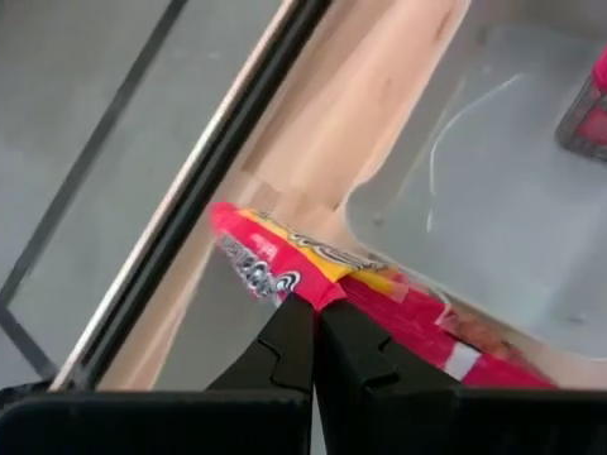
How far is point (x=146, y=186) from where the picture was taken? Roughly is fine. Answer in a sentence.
The camera is separated from point (x=146, y=186) by 1.4 m.

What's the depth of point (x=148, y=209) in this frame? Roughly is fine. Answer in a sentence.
The distance from the camera to point (x=148, y=209) is 1.4 m.

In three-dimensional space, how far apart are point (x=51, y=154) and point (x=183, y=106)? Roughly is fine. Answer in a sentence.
The real-world distance between point (x=51, y=154) and point (x=183, y=106) is approximately 0.7 m.

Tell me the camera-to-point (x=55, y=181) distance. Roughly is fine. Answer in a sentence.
Measured from the camera, point (x=55, y=181) is 1.6 m away.

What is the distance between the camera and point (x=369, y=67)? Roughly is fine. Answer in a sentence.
The z-distance from the camera to point (x=369, y=67) is 0.3 m.

